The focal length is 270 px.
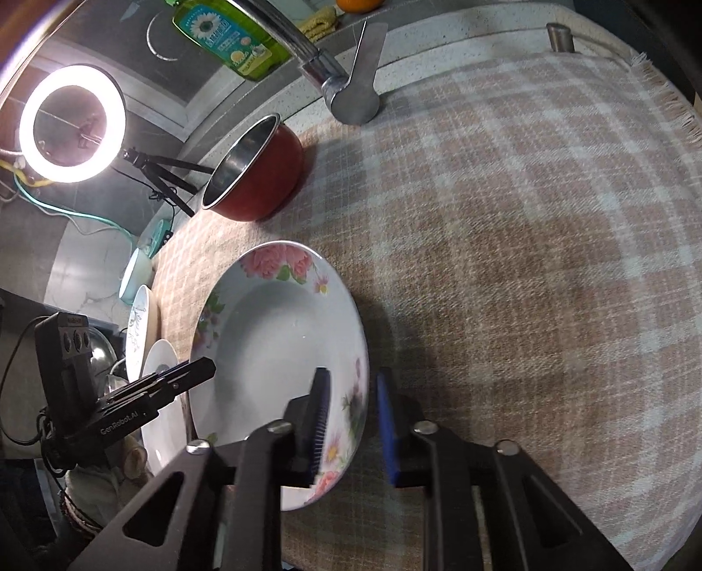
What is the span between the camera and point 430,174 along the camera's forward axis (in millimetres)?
157

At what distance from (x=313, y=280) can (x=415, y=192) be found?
86 millimetres

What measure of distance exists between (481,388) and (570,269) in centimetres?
7.5

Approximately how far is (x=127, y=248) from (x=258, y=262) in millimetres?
784

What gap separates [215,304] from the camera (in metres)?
0.21

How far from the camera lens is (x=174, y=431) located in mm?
259

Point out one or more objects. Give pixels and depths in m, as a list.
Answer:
- pale bowl (136,272): 0.396 m
- plate (272,343): 0.187 m

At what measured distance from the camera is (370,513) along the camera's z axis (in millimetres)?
127

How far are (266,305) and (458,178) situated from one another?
158 millimetres

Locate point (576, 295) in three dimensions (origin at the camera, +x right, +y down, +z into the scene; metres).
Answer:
(0.109, -0.005, 0.099)

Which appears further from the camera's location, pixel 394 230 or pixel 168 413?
pixel 168 413

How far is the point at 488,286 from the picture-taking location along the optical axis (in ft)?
0.41

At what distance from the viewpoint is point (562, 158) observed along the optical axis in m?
0.11

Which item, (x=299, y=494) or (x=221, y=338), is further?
(x=221, y=338)

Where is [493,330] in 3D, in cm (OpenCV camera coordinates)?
(6.9, 1.2, 12.0)

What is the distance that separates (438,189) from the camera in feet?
0.50

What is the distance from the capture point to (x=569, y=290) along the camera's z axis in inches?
3.99

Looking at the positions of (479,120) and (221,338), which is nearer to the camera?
(479,120)
